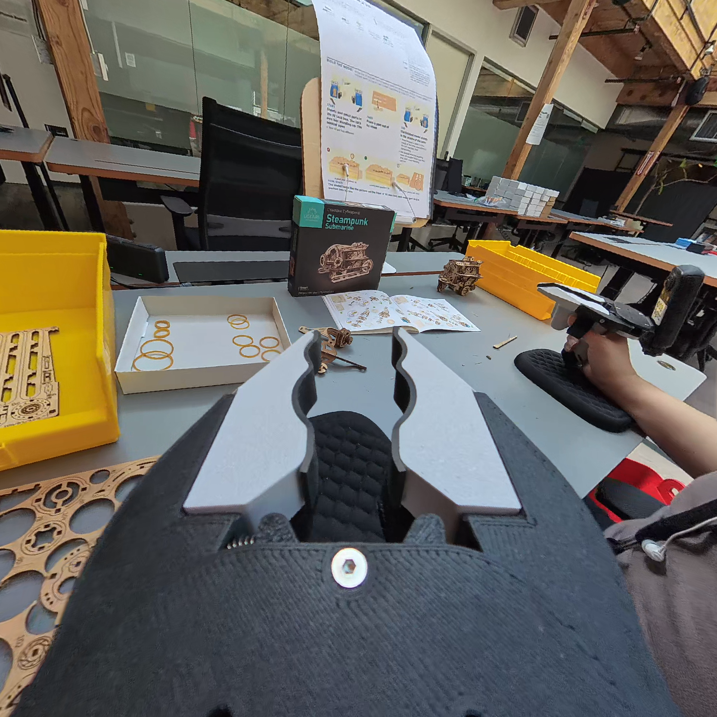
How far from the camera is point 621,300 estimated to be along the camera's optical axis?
341.5 cm

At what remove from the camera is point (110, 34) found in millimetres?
2654

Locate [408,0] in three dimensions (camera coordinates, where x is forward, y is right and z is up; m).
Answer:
(3.559, 0.590, 4.231)

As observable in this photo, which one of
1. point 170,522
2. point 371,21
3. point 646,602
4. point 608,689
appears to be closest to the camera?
point 608,689

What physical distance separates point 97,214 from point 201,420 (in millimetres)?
2138

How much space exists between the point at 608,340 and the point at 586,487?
24.6 cm

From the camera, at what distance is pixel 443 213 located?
2.580 m

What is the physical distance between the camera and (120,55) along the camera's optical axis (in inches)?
108.31

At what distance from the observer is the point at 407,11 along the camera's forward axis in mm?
3654

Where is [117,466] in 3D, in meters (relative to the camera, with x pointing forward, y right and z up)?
(0.255, -0.204, -0.091)

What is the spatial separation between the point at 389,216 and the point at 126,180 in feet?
4.840

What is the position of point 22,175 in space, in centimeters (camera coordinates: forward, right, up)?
(302.0, -337.2, 183.9)

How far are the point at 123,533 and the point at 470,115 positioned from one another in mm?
6666

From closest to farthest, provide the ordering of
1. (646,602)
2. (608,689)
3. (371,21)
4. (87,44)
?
(608,689) < (646,602) < (371,21) < (87,44)

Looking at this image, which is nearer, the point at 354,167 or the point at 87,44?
the point at 354,167

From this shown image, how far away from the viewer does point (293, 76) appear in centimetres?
347.0

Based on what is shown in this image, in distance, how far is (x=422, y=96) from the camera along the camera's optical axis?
0.650m

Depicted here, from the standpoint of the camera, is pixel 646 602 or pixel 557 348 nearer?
pixel 646 602

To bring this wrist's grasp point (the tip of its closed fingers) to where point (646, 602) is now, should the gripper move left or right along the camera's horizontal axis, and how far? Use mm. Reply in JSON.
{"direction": "right", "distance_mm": 231}

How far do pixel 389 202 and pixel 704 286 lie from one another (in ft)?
5.626

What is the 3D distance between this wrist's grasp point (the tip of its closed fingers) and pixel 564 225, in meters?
5.089

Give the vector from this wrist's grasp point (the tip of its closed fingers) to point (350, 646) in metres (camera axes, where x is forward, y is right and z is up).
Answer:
(-0.111, 0.000, -0.055)

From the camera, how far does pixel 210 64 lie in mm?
3087

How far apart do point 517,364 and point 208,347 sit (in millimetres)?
499

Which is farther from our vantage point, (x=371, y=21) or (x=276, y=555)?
(x=371, y=21)

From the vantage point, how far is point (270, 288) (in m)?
0.590

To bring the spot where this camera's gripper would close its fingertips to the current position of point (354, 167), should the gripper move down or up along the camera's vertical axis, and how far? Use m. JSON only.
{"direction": "up", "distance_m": 0.377}
